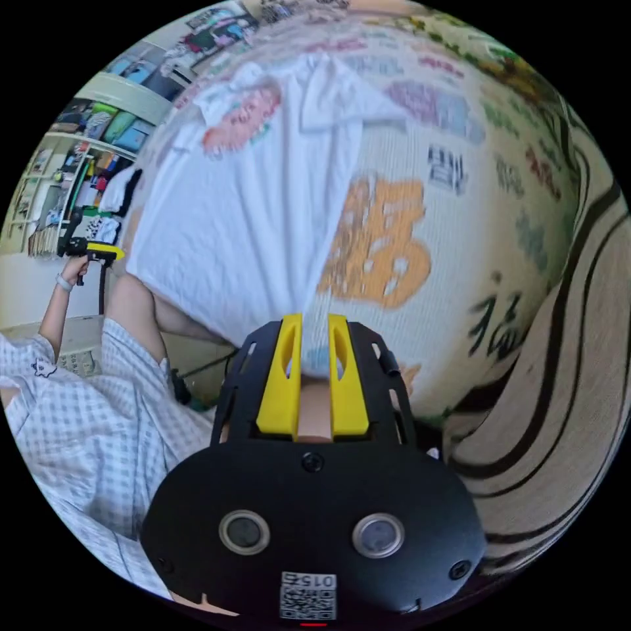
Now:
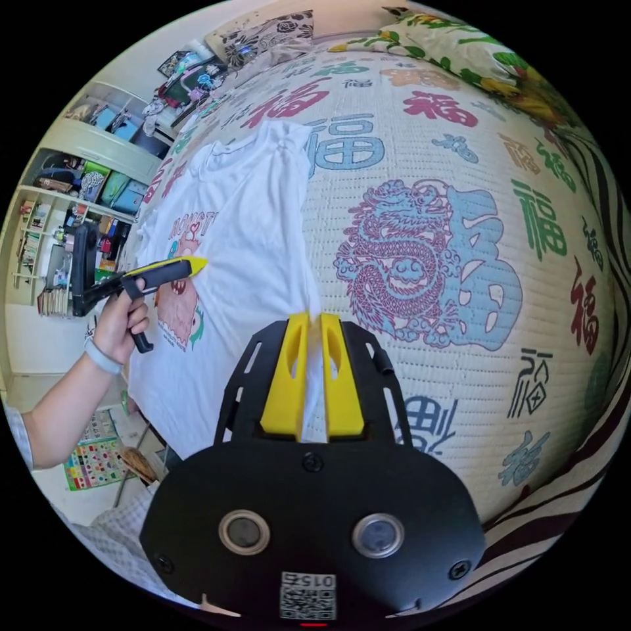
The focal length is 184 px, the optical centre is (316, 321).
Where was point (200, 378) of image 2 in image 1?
[258, 160]
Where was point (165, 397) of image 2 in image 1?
[191, 213]
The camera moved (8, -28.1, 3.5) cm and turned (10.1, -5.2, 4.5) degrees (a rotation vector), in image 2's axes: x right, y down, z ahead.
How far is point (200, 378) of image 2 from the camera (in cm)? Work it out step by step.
Same point in image 1: (258, 160)
Lens distortion: too large to triangulate
Depth by eye: about 22.6 cm
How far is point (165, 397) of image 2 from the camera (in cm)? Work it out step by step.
Same point in image 1: (191, 213)
Lens distortion: too large to triangulate
Depth by eye: about 27.6 cm
